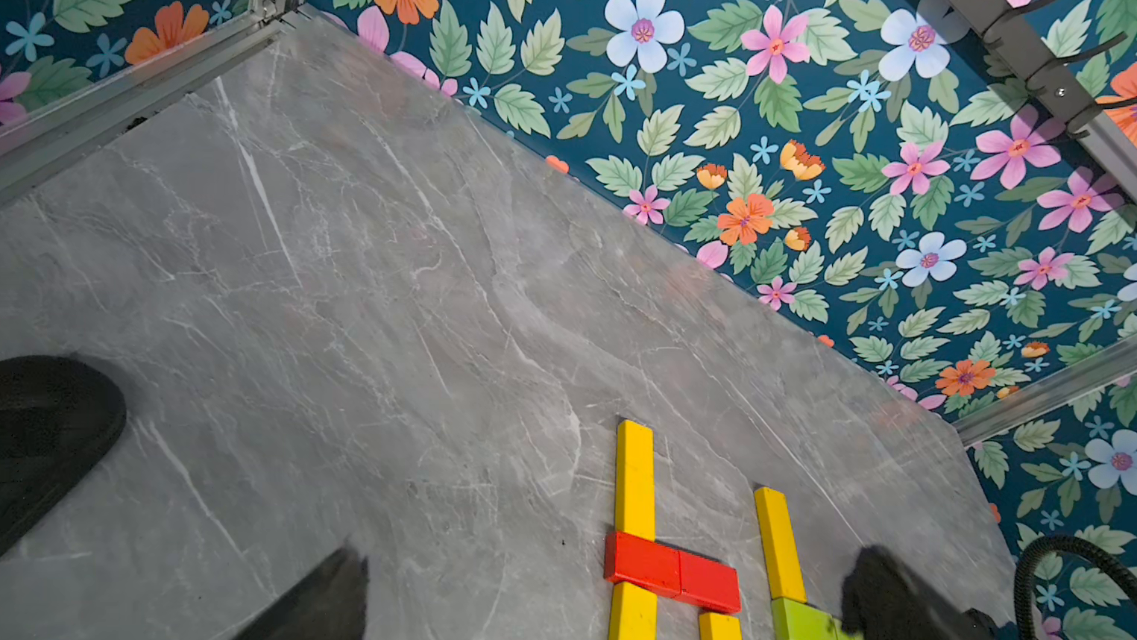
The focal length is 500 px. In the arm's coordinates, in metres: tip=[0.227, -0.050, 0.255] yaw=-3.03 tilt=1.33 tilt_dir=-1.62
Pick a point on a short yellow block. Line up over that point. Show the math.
Short yellow block: at (780, 547)
Going straight down, the gripper lands: below the picture
Offset right in the picture ≈ 0.325 m
Offset up in the picture ≈ 0.144 m
Picture right, in the arm's axes = (cos(yaw), sin(yaw)) = (cos(-3.03), sin(-3.03)) = (-0.994, -0.111)
Picture up, in the arm's axes = (-sin(yaw), cos(yaw)) = (0.111, -0.994)
Move = offset right × picture right + offset up × picture up = 0.325 × (-0.994, -0.111) + 0.144 × (0.111, -0.994) = (-0.307, -0.179) m
Goal = tip + move = (0.227, -0.050) + (-0.307, -0.179) = (-0.080, -0.229) m
Distance to move = √((-0.307)² + (-0.179)²) = 0.355 m
Already lined up (within 0.02 m)? 0.355 ≥ 0.02, so no
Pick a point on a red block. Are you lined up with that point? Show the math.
Red block: at (640, 562)
Going straight down, the gripper lands: below the picture
Offset right in the picture ≈ 0.169 m
Offset up in the picture ≈ 0.103 m
Picture right, in the arm's axes = (cos(yaw), sin(yaw)) = (cos(-3.03), sin(-3.03)) = (-0.994, -0.111)
Picture up, in the arm's axes = (-sin(yaw), cos(yaw)) = (0.111, -0.994)
Move = offset right × picture right + offset up × picture up = 0.169 × (-0.994, -0.111) + 0.103 × (0.111, -0.994) = (-0.157, -0.121) m
Goal = tip + move = (0.227, -0.050) + (-0.157, -0.121) = (0.070, -0.171) m
Distance to move = √((-0.157)² + (-0.121)²) = 0.198 m
Lined up (within 0.02 m)? 0.198 ≥ 0.02, so no
